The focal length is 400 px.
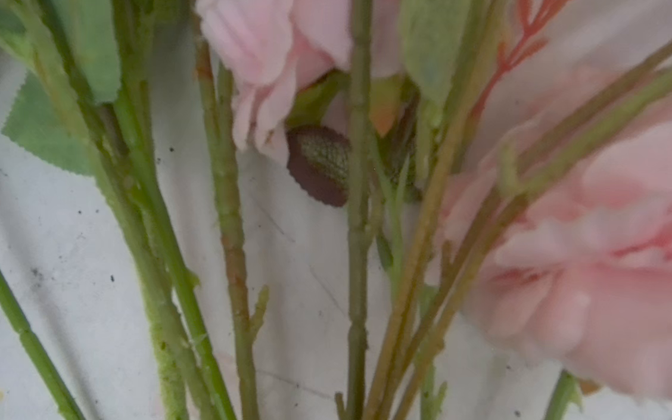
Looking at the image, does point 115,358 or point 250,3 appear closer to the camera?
point 250,3

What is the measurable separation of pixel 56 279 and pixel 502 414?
0.521 feet

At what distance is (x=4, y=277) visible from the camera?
14.2 centimetres

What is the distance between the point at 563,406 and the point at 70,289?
167mm

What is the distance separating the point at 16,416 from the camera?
0.480 ft

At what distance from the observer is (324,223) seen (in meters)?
0.126

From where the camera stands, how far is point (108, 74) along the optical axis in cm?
10.4

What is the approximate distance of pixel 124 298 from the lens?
14.1 cm

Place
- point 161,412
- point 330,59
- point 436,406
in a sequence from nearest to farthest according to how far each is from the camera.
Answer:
point 330,59
point 436,406
point 161,412

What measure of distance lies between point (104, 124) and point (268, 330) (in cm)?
7.0

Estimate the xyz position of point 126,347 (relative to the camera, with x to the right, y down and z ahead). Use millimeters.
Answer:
(-74, 46, 139)

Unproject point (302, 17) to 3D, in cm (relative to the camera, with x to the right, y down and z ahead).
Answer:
(-0.6, -3.5, 8.8)

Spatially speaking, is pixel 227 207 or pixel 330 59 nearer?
pixel 330 59

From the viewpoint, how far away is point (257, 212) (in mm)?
132

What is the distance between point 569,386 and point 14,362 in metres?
0.192

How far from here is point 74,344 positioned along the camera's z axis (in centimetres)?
14.3

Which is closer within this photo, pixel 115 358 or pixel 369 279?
pixel 369 279

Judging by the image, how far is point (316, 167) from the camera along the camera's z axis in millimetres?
108

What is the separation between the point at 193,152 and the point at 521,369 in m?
0.122

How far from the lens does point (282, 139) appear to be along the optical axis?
0.104 m

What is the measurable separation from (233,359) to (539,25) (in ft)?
0.417

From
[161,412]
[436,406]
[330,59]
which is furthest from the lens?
[161,412]

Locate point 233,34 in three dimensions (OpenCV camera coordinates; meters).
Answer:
(-0.022, -0.034, 0.095)
